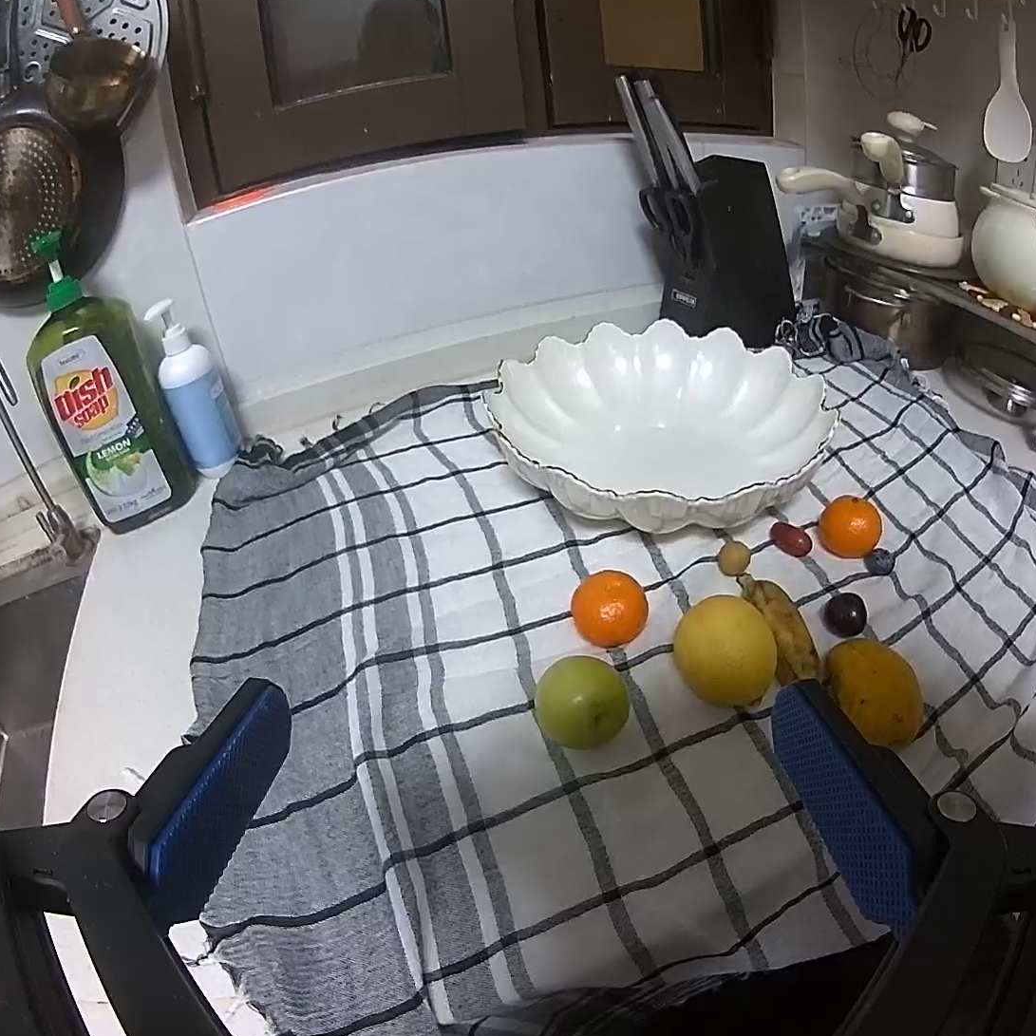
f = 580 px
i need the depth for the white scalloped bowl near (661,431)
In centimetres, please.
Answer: The camera is 52.6 centimetres from the white scalloped bowl near (661,431).
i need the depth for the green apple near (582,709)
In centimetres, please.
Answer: The camera is 27.3 centimetres from the green apple near (582,709).
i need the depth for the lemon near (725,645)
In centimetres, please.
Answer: The camera is 28.1 centimetres from the lemon near (725,645).
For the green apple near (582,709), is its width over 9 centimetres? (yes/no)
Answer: no
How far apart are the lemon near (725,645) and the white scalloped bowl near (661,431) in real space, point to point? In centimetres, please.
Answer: It's about 28.5 centimetres.
